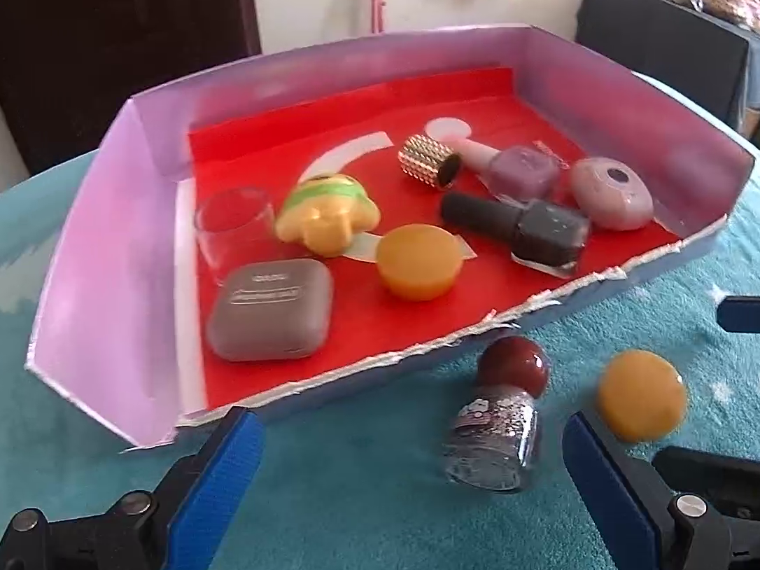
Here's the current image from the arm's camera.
Starting a slow downward pan at the top of the picture, which would a viewer see before the other: the black nail polish bottle @ (x=518, y=225) or the glitter nail polish bottle @ (x=494, y=439)? the black nail polish bottle
If the black nail polish bottle @ (x=518, y=225) swapped spots with whatever lies at the centre of the frame, would the black nail polish bottle @ (x=518, y=225) head left or right? left
